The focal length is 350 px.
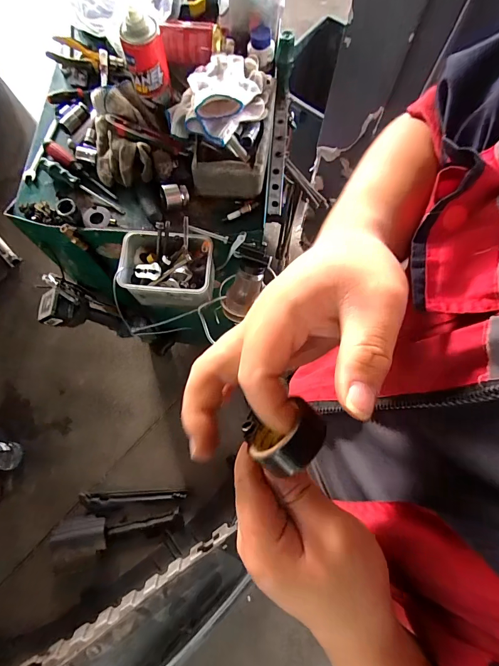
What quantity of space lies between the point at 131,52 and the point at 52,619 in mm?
1603

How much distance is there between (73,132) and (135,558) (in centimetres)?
133.7

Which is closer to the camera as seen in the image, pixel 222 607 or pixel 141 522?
pixel 222 607

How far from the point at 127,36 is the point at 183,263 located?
363 millimetres

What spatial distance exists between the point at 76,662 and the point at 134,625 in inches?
5.28

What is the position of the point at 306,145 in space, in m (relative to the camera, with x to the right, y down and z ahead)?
(0.204, -0.683, 1.328)

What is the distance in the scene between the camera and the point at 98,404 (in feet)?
4.60

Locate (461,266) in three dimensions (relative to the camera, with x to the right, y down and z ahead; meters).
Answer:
(0.129, -0.040, 0.225)

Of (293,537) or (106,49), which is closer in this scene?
(293,537)

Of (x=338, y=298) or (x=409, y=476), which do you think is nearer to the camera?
(x=338, y=298)

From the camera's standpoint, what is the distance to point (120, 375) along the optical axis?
143.5cm

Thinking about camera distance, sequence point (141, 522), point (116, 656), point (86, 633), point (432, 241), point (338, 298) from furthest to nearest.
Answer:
1. point (141, 522)
2. point (86, 633)
3. point (116, 656)
4. point (432, 241)
5. point (338, 298)

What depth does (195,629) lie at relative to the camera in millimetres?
692

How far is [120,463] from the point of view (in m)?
1.29

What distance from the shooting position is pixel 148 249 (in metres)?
0.65

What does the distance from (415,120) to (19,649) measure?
68.49 inches

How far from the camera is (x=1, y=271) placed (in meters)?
1.58

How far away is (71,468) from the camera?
131.5 centimetres

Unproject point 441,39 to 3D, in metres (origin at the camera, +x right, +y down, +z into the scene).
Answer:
(0.381, -0.587, 0.756)

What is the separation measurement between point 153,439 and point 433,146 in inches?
50.16

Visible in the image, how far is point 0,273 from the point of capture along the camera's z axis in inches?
61.99

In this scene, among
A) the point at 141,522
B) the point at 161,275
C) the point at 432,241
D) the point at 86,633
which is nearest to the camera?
the point at 432,241

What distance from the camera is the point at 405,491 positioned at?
0.26 metres
